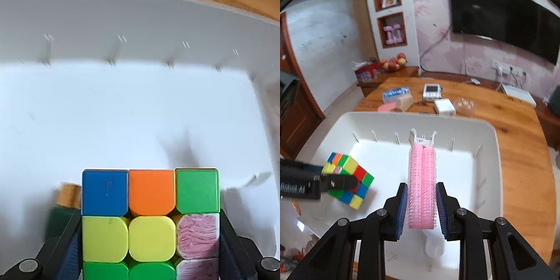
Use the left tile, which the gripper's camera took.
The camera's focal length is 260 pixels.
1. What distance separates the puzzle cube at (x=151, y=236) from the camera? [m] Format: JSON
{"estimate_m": 0.091}
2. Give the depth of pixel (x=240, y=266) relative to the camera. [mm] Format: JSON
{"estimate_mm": 72}
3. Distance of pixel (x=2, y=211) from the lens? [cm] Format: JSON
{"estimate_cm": 16.4}
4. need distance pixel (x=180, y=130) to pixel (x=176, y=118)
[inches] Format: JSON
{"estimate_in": 0.5}
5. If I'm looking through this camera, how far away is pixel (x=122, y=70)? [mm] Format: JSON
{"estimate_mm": 227}
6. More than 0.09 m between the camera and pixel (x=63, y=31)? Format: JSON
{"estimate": true}
